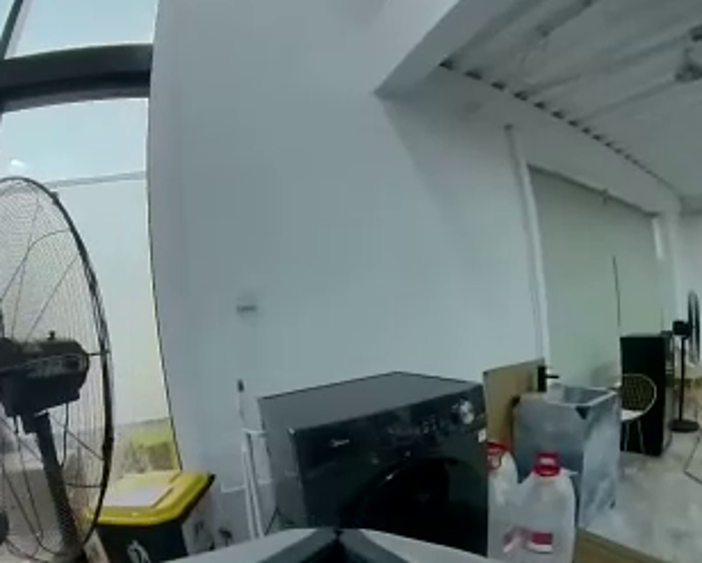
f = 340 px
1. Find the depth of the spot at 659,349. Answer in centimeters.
225.5
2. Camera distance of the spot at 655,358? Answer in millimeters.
2269
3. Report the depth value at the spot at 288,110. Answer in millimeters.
1653
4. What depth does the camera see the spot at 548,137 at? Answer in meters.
2.583
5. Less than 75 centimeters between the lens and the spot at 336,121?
nope
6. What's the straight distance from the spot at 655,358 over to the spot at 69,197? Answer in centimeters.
410.7
